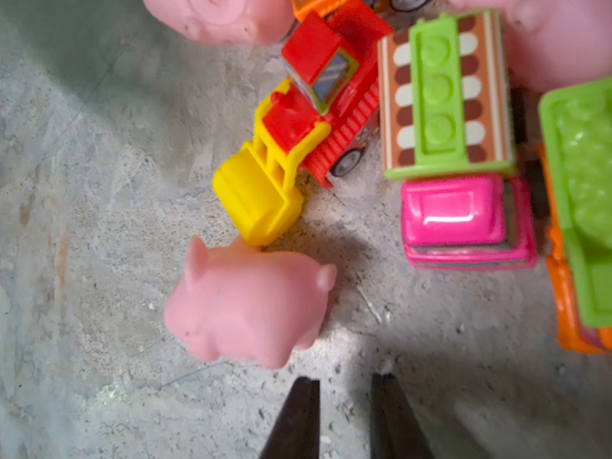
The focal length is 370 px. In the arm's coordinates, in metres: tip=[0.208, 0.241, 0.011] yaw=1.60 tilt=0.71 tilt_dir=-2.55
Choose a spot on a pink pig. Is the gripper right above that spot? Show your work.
Pink pig: at (249, 308)
Spot straight below the gripper: (353, 380)
Offset right in the image ≈ -0.018 m
Offset up in the image ≈ 0.021 m
Image right, in the arm's axes = (cos(yaw), sin(yaw)) = (cos(1.60), sin(1.60)) = (-0.029, 1.000)
Image up, in the arm's axes = (-sin(yaw), cos(yaw)) = (-1.000, -0.029)
Move = offset right · image right + offset up · image up = -0.018 · (-0.029, 1.000) + 0.021 · (-1.000, -0.029) = (-0.020, -0.019) m
Goal = tip + move = (0.208, 0.241) + (-0.020, -0.019) = (0.188, 0.222) m
Length of the move = √((-0.020)² + (-0.019)²) = 0.028 m
Lined up (within 0.02 m)? 0.028 ≥ 0.02, so no
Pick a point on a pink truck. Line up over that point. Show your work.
Pink truck: at (459, 209)
Spot straight below the gripper: (353, 380)
Offset right in the image ≈ 0.032 m
Offset up in the image ≈ 0.042 m
Image right, in the arm's axes = (cos(yaw), sin(yaw)) = (cos(1.60), sin(1.60)) = (-0.029, 1.000)
Image up, in the arm's axes = (-sin(yaw), cos(yaw)) = (-1.000, -0.029)
Move = offset right · image right + offset up · image up = 0.032 · (-0.029, 1.000) + 0.042 · (-1.000, -0.029) = (-0.043, 0.031) m
Goal = tip + move = (0.208, 0.241) + (-0.043, 0.031) = (0.165, 0.272) m
Length of the move = √((-0.043)² + 0.031²) = 0.053 m
Lined up before the move (within 0.02 m)? 0.053 ≥ 0.02, so no
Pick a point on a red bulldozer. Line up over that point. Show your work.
Red bulldozer: at (326, 107)
Spot straight below the gripper: (353, 380)
Offset right in the image ≈ 0.002 m
Offset up in the image ≈ 0.066 m
Image right, in the arm's axes = (cos(yaw), sin(yaw)) = (cos(1.60), sin(1.60)) = (-0.029, 1.000)
Image up, in the arm's axes = (-sin(yaw), cos(yaw)) = (-1.000, -0.029)
Move = offset right · image right + offset up · image up = 0.002 · (-0.029, 1.000) + 0.066 · (-1.000, -0.029) = (-0.066, 0.000) m
Goal = tip + move = (0.208, 0.241) + (-0.066, 0.000) = (0.142, 0.241) m
Length of the move = √((-0.066)² + 0.000²) = 0.066 m
Lined up before the move (within 0.02 m)? 0.066 ≥ 0.02, so no
